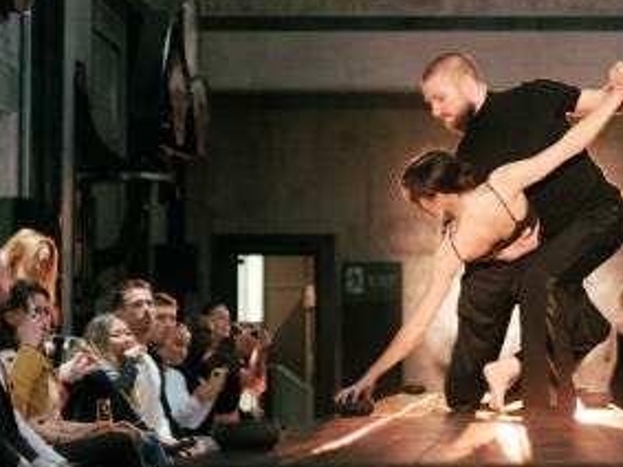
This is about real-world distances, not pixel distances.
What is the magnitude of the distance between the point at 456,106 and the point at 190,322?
19.2 feet

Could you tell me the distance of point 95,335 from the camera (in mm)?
7817

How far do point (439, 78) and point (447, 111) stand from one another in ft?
0.33

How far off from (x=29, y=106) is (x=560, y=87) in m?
6.58

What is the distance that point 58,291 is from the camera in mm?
11708

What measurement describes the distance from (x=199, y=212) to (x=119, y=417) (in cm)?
1018

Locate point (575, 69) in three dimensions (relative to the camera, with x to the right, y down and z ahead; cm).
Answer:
(229, -143, 1654)

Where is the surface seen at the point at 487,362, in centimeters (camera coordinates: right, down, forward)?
(46, 34, 498)

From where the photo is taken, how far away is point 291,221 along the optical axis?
684 inches

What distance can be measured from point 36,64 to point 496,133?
6.75 meters

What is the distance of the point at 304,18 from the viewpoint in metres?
16.8

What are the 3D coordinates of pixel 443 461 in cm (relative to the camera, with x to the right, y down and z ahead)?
(20, 35, 291)

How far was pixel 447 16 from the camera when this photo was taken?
16726 mm

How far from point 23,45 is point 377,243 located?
21.1ft

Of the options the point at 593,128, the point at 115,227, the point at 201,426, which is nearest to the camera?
the point at 593,128

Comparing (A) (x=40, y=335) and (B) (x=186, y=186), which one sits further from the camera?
(B) (x=186, y=186)

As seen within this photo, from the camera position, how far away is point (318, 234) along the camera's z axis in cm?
1732

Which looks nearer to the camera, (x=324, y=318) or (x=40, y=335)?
(x=40, y=335)

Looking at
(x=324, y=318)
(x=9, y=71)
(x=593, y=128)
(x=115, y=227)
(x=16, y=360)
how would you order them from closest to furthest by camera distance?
(x=593, y=128), (x=16, y=360), (x=9, y=71), (x=115, y=227), (x=324, y=318)

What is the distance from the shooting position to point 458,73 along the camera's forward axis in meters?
5.03

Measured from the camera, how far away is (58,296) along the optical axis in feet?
38.7

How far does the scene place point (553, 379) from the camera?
15.6 feet
